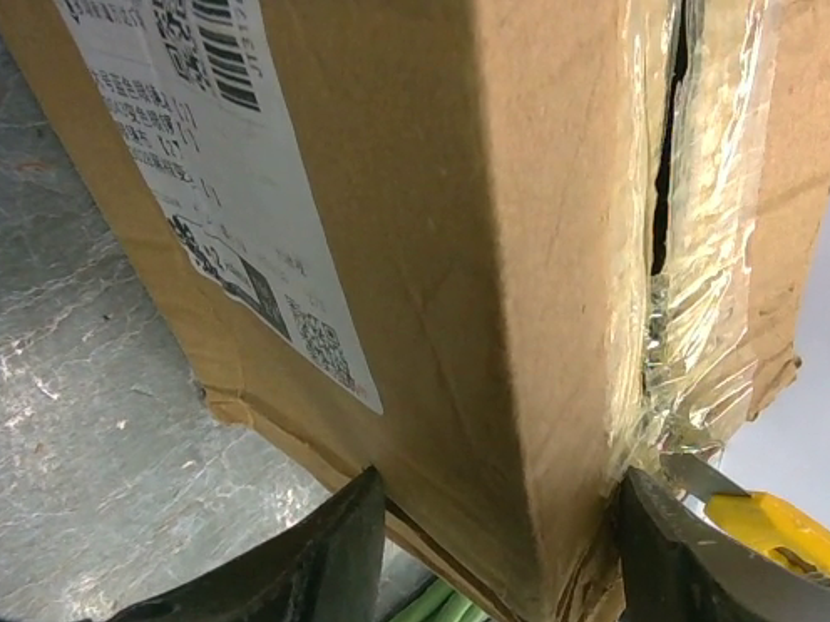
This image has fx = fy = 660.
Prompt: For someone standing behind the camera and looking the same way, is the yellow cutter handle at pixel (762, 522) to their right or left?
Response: Right.

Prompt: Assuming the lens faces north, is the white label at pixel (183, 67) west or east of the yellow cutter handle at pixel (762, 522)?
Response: West.

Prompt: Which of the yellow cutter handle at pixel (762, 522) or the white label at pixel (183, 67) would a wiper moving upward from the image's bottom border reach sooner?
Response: The yellow cutter handle.

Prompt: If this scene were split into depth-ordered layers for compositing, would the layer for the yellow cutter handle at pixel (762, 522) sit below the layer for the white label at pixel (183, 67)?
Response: Yes.

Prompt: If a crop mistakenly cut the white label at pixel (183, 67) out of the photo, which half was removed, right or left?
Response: Left.

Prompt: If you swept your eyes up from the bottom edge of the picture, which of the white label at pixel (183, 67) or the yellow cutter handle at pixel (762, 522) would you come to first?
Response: The yellow cutter handle.

